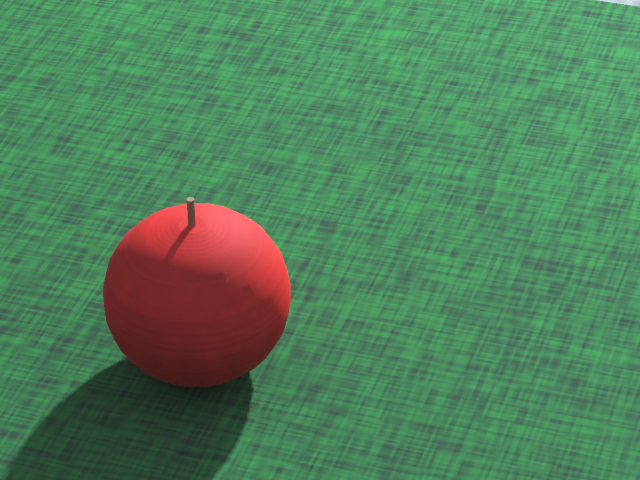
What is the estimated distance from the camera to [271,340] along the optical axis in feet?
2.536

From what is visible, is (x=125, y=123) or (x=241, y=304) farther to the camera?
(x=125, y=123)

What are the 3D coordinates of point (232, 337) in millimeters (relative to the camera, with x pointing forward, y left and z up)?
(759, 28, -31)

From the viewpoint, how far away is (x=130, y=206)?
2.871ft

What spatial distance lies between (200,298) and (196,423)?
0.047 meters

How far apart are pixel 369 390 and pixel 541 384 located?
0.057m

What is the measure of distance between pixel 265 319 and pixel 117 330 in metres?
0.048

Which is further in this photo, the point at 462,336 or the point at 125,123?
the point at 125,123

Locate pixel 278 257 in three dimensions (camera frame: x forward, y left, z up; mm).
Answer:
(776, 14, -6)

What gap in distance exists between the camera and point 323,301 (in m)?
0.826

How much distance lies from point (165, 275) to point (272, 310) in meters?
0.037

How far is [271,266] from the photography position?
76.8 centimetres

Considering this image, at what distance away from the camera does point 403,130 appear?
911mm

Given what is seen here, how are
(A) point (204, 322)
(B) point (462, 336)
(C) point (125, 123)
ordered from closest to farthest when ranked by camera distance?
(A) point (204, 322) < (B) point (462, 336) < (C) point (125, 123)

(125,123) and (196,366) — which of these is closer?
(196,366)

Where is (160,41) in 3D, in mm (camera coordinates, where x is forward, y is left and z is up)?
(969, 65, 81)

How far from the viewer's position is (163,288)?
29.72 inches

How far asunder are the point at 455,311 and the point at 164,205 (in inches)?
4.86

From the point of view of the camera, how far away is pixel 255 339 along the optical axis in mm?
765

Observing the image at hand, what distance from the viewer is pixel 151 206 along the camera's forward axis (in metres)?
0.875

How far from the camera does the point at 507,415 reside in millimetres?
774

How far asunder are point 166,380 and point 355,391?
6.3 centimetres

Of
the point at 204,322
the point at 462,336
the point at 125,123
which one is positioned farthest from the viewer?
the point at 125,123
